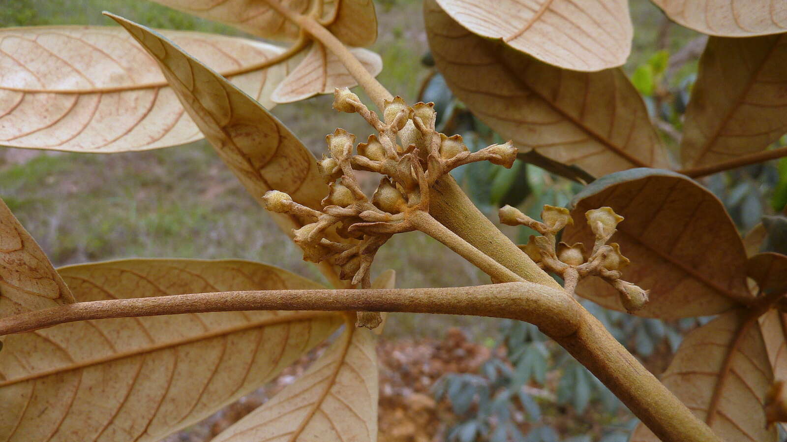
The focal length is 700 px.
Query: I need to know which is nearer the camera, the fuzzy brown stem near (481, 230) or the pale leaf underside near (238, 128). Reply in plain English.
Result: In the depth comparison of the fuzzy brown stem near (481, 230) and the pale leaf underside near (238, 128), the closer one is the fuzzy brown stem.
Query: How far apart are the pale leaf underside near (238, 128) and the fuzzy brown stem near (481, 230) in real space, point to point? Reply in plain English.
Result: The straight-line distance between the pale leaf underside near (238, 128) and the fuzzy brown stem near (481, 230) is 5.5 cm.
